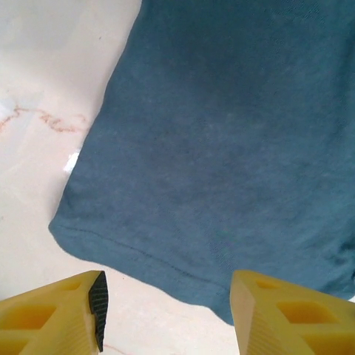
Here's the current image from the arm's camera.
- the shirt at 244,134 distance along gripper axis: 2.6 inches
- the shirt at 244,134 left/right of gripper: right
